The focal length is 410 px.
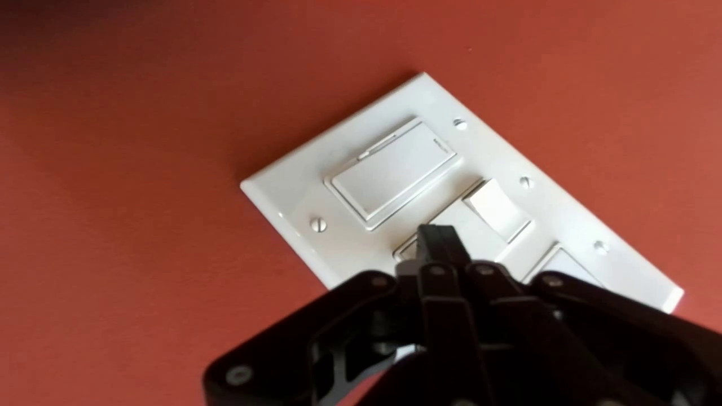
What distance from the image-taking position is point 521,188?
0.195 metres

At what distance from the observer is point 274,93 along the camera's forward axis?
0.717 ft

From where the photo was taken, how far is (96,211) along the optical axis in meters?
0.188

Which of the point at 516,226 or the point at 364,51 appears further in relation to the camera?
the point at 364,51

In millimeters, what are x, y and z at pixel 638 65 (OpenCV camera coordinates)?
(156, -79, 234)

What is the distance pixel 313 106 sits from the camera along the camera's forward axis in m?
0.216

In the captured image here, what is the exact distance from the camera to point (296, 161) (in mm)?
198

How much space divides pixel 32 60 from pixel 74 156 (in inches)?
2.58

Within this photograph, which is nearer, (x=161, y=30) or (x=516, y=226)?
(x=516, y=226)

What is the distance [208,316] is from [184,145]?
0.278 feet

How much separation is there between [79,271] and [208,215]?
57 millimetres

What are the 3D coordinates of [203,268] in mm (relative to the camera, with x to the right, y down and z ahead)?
(-70, 28, 182)

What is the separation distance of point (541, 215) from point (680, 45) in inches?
6.06

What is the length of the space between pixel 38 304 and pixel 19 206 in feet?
0.153

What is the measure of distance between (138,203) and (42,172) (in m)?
0.047

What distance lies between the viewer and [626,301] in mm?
110

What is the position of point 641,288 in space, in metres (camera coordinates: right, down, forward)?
(0.121, 0.036, 0.180)

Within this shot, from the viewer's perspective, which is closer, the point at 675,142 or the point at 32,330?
the point at 32,330

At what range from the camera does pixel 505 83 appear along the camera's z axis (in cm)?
22.5

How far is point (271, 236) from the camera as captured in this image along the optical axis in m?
0.189

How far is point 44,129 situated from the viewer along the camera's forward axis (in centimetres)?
20.0
